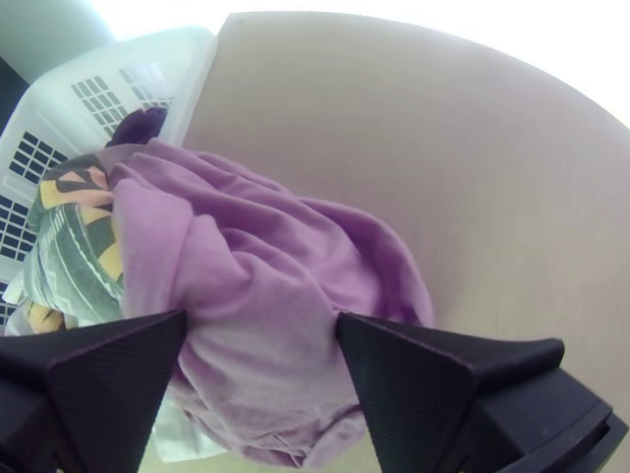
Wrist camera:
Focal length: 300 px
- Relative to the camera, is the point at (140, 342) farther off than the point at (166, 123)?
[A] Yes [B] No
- [B]
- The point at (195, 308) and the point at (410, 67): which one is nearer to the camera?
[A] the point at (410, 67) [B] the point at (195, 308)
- [B]
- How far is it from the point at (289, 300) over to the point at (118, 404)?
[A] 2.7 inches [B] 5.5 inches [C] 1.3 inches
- [A]
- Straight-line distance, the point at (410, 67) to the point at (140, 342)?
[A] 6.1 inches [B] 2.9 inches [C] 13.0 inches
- [C]
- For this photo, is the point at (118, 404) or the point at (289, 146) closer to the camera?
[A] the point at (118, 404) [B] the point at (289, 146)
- [A]
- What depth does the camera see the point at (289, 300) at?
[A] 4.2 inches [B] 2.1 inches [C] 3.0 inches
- [A]
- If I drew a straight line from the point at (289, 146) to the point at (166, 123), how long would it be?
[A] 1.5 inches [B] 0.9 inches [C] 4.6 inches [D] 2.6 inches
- [C]
